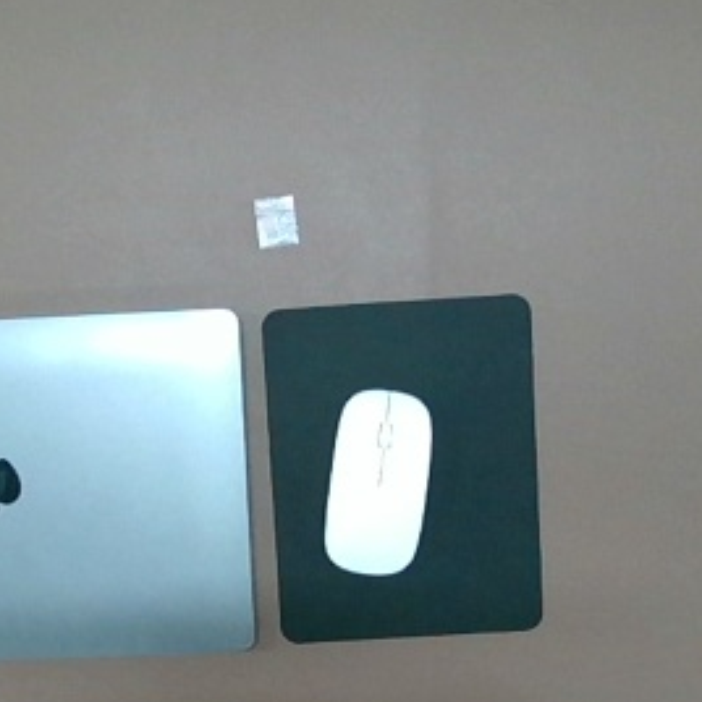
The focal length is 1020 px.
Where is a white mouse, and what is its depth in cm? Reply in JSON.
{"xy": [381, 454], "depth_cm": 62.3}
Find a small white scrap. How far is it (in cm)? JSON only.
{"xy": [276, 213], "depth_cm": 61.4}
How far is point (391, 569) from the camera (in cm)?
63.0
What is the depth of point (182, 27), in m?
0.605
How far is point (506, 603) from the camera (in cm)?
63.0
